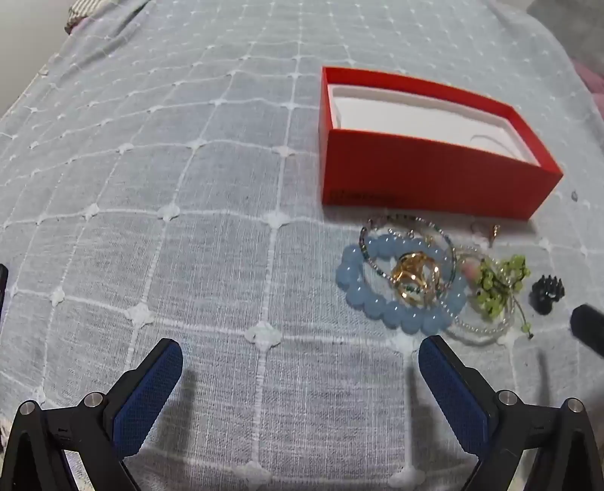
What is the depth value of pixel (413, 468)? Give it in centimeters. 8.6 centimetres.
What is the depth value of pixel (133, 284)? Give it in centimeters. 12.6 centimetres.
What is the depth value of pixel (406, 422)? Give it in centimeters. 9.9 centimetres.
